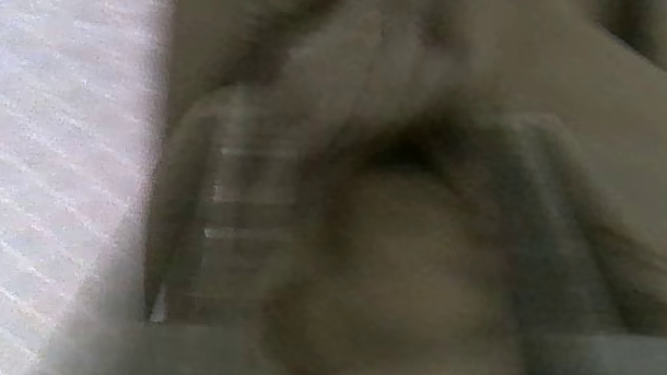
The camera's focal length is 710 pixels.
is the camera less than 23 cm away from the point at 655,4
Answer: Yes
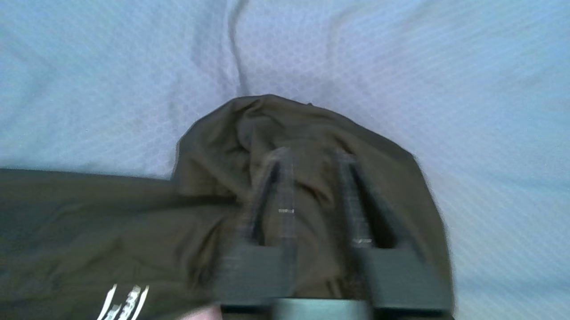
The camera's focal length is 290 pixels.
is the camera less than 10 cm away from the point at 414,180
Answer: No
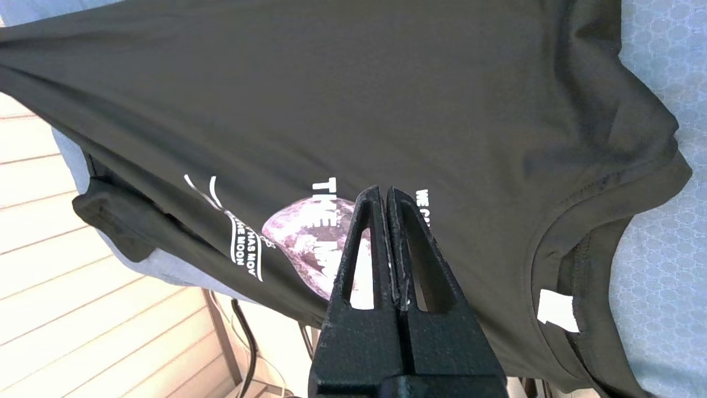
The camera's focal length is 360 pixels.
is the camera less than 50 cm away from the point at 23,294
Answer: No
